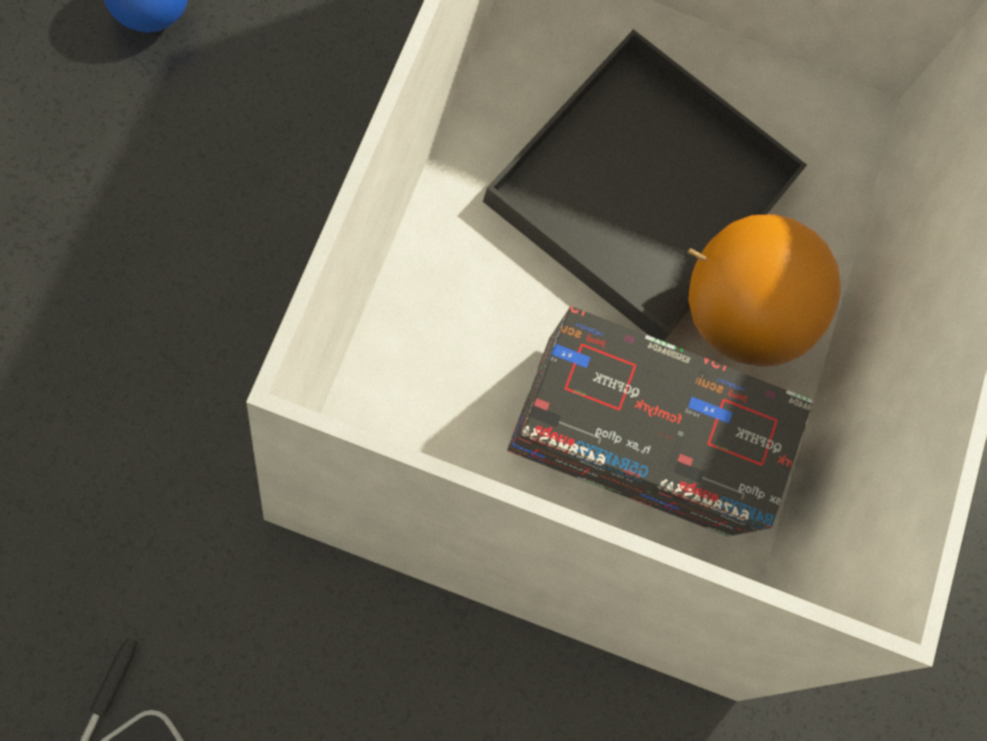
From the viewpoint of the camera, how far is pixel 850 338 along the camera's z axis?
0.700 m

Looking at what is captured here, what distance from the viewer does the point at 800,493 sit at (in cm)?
68.2

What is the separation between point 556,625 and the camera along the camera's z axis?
65.4 cm

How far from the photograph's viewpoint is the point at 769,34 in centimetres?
77.8

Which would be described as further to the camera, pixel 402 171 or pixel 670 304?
pixel 670 304

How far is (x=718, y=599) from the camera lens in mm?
484

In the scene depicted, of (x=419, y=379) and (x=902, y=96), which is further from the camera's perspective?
(x=902, y=96)

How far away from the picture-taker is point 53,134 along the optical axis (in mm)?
713

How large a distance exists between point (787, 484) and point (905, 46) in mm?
261

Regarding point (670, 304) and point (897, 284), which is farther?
point (670, 304)

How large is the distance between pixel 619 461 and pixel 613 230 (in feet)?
0.550

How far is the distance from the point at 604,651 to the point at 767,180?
287 millimetres

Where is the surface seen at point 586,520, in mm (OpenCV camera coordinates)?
(33, 53, 463)

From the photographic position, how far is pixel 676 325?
70.6 cm

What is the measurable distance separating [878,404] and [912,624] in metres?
0.156

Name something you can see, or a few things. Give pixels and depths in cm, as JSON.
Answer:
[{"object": "box", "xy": [660, 425], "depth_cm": 62.6}]

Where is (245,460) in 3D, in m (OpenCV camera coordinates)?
(-0.128, 0.046, 0.674)

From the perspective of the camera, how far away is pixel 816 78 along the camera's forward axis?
78.8 centimetres
